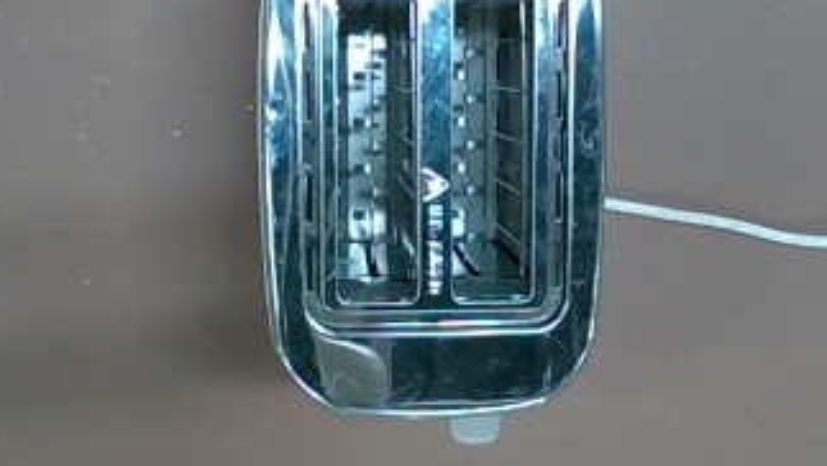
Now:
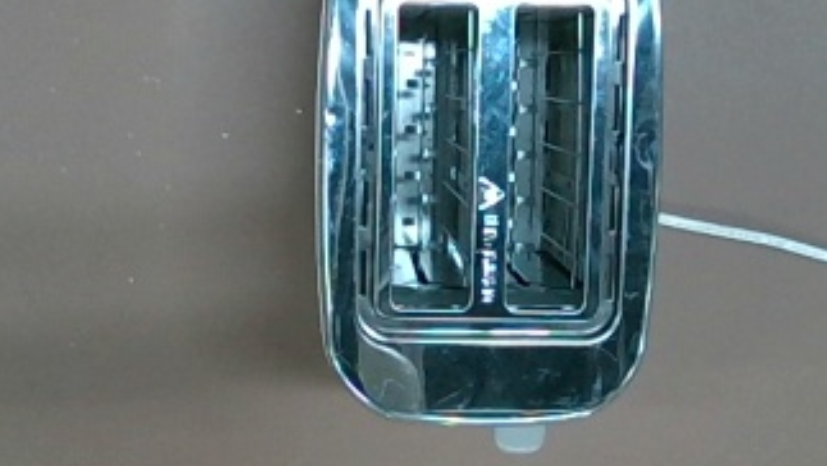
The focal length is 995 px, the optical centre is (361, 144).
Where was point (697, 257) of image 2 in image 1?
[653, 241]
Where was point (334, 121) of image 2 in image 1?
[275, 116]
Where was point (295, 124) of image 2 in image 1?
[246, 120]
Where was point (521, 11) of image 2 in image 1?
[461, 0]
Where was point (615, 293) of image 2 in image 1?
[563, 280]
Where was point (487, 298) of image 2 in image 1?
[434, 289]
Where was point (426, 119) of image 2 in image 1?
[375, 111]
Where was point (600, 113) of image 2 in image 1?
[542, 101]
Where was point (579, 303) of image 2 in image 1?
[528, 292]
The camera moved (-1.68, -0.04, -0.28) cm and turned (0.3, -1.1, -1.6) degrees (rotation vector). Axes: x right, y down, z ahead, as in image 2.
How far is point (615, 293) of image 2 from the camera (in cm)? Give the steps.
Match in image 1: (563, 280)
Lens distortion: small
Corrected for the turn = (563, 280) rotated by (-0.3, 1.1, 1.6) degrees = (579, 292)
Shift in x = 579 - 615 = -36 px
Pixels from centre = 579 - 361 = 218 px
Depth = (focal length * move right - pixels from centre * move ahead) / shift = (995 * (-1.68) - 218 * (-0.28)) / (-36) = (-1671.6 - (-61.04)) / (-36) = -1610.56 / (-36) = 44.7 cm
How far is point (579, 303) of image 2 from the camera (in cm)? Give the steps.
Match in image 1: (528, 292)
Lens distortion: small
Corrected for the turn = (528, 292) rotated by (-0.3, 1.1, 1.6) degrees = (544, 303)
Shift in x = 544 - 579 = -35 px
Pixels from centre = 544 - 361 = 183 px
Depth = (focal length * move right - pixels from centre * move ahead) / shift = (995 * (-1.68) - 183 * (-0.28)) / (-35) = (-1671.6 - (-51.24)) / (-35) = -1620.36 / (-35) = 46.3 cm
